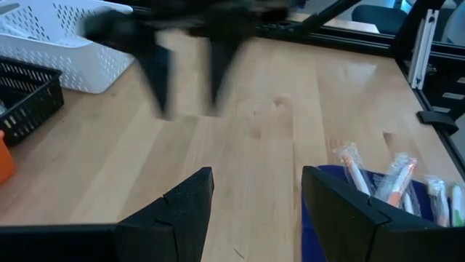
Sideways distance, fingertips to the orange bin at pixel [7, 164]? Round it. 0.26m to the left
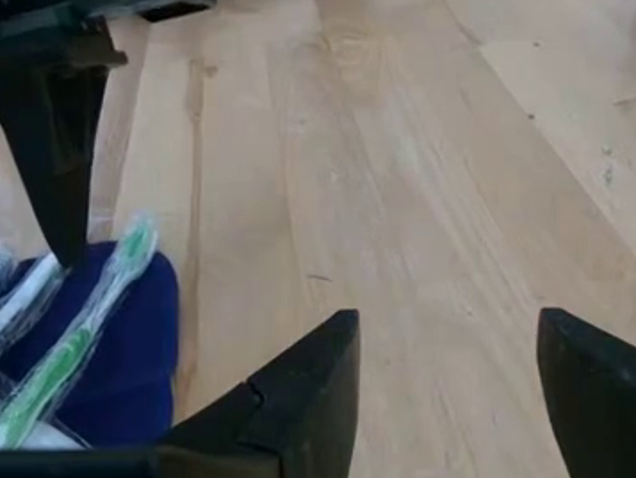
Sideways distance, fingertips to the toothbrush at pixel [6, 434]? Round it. 0.14m to the left
